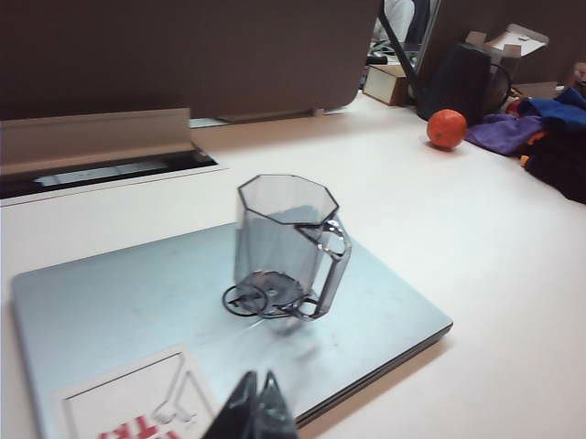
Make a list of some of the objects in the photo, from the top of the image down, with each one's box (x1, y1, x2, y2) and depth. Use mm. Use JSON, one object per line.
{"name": "black monitor", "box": [0, 0, 379, 120], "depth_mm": 660}
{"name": "cardboard box", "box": [466, 24, 549, 82], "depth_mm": 966}
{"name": "cardboard box", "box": [363, 65, 407, 106], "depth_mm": 1046}
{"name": "blue cloth", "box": [518, 88, 586, 133], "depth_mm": 834}
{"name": "orange fruit", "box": [427, 109, 467, 147], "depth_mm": 815}
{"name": "purple cloth", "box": [465, 113, 543, 155], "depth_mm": 891}
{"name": "black cloth", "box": [525, 131, 586, 204], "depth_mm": 777}
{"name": "clear glass mug", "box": [222, 175, 352, 320], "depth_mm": 298}
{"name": "silver laptop", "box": [13, 224, 452, 439], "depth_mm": 321}

